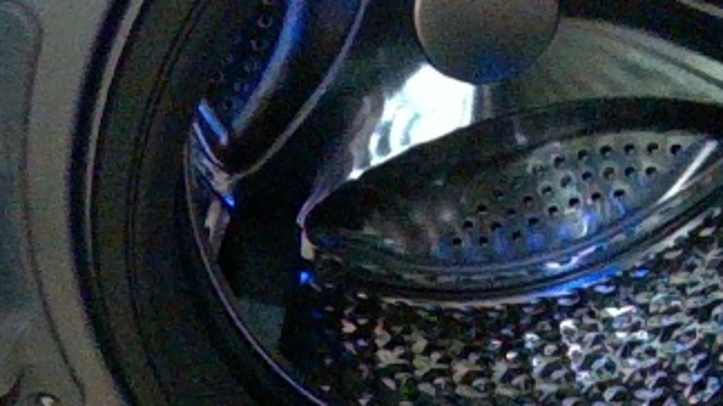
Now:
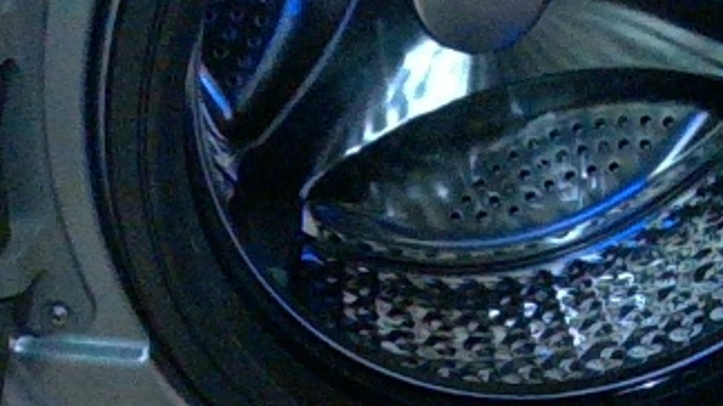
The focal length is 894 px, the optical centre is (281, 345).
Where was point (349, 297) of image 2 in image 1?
[347, 327]
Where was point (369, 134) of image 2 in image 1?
[370, 160]
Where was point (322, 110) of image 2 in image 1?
[321, 135]
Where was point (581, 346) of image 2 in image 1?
[583, 384]
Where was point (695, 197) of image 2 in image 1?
[701, 228]
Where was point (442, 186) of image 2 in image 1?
[445, 211]
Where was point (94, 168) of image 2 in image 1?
[80, 265]
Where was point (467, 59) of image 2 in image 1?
[470, 88]
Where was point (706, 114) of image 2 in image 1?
[715, 143]
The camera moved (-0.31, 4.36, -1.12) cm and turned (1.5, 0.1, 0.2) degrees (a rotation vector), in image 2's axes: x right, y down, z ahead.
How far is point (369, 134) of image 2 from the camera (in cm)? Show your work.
Match in image 1: (370, 160)
Lens distortion: small
Corrected for the turn = (370, 160) rotated by (-1.5, -0.1, -0.2) degrees = (367, 184)
Disparity in y = 184 - 134 = 50 px
Pixels from centre = 184 - 345 = -161 px
Depth = (focal length * move down - pixels from centre * move ahead) / disparity = (894 * 4.36 - (-161) * (-1.12)) / 50 = (3897.84 - 180.32) / 50 = 3717.52 / 50 = 74.4 cm
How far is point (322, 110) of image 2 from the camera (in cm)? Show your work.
Match in image 1: (321, 135)
Lens distortion: small
Corrected for the turn = (321, 135) rotated by (-1.5, -0.1, -0.2) degrees = (319, 159)
Disparity in y = 159 - 110 = 49 px
Pixels from centre = 159 - 345 = -186 px
Depth = (focal length * move down - pixels from centre * move ahead) / disparity = (894 * 4.36 - (-186) * (-1.12)) / 49 = (3897.84 - 208.32) / 49 = 3689.52 / 49 = 75.3 cm
